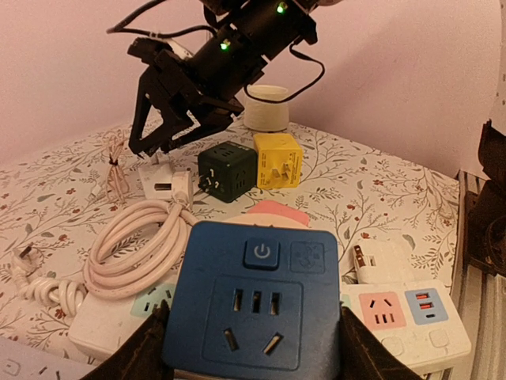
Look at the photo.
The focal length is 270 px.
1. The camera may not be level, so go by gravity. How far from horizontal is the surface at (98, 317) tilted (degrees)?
1
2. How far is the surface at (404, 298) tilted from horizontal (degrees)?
1
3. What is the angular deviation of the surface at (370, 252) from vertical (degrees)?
89
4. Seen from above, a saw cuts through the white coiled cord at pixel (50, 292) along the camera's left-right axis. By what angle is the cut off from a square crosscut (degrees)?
74
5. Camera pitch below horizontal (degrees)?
32
